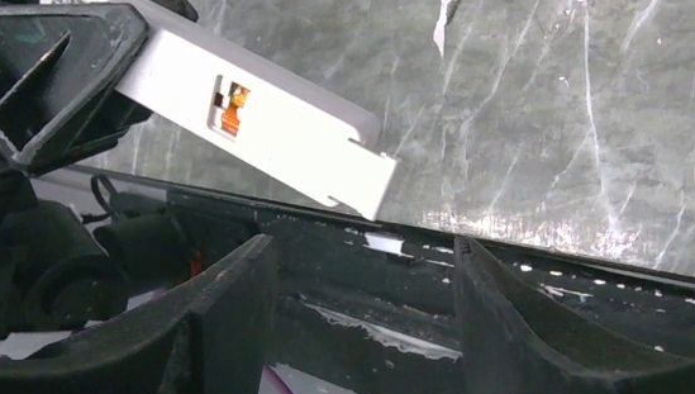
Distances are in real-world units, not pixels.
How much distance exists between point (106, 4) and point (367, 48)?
0.544 feet

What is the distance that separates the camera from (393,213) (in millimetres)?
349

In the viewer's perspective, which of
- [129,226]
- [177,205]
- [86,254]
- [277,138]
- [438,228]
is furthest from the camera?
[177,205]

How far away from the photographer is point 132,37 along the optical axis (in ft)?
0.678

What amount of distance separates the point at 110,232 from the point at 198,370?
0.376m

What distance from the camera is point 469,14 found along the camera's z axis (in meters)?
0.291

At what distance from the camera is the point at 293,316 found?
41.4 centimetres

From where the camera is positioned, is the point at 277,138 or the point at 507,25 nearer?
the point at 277,138

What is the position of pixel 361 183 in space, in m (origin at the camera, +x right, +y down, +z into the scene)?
(0.005, -0.005, 0.197)

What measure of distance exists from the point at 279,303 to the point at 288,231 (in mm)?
57

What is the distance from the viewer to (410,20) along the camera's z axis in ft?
1.033

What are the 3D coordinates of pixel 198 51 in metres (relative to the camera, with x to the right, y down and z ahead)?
(-0.055, -0.054, 0.205)

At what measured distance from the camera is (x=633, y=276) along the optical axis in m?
0.262

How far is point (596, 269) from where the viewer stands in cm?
27.4

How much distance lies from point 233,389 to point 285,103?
0.110m

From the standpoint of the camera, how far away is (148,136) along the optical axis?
505mm

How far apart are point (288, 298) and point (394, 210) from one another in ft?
0.395

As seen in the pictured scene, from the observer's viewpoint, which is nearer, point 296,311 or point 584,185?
point 584,185

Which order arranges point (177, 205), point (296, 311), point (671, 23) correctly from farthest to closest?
point (177, 205)
point (296, 311)
point (671, 23)

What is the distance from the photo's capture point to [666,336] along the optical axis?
25.7 centimetres

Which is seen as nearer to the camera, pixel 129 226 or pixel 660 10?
pixel 660 10

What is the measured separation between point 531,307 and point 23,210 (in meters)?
0.383

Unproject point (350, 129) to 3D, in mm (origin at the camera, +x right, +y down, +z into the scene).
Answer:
(1, -23, 191)
